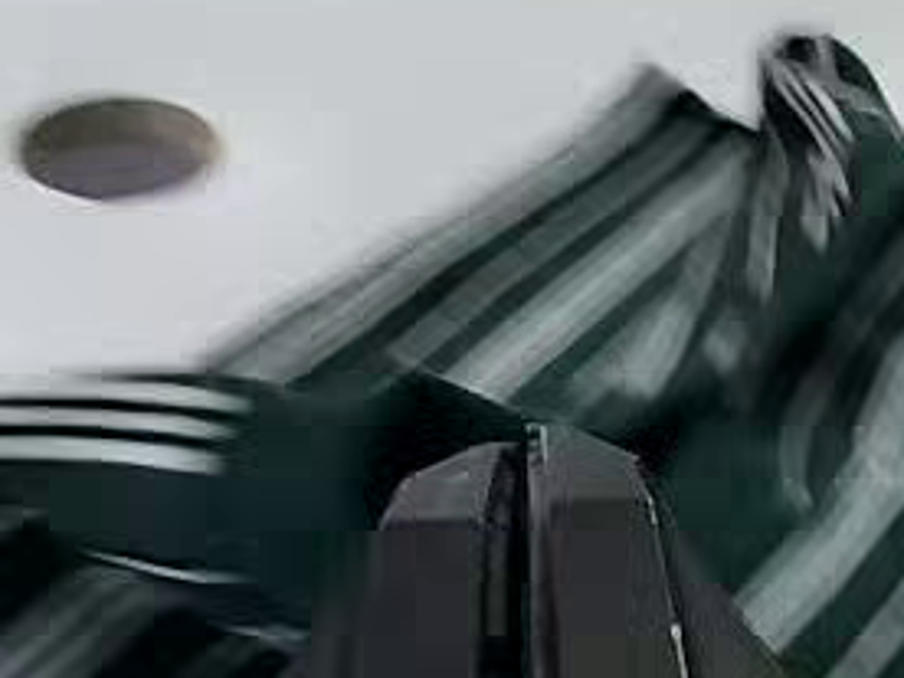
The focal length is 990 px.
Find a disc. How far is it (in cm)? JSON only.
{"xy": [122, 145], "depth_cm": 32.4}
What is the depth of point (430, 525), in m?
0.076
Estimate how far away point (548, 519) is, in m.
0.075
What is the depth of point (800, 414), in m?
0.255
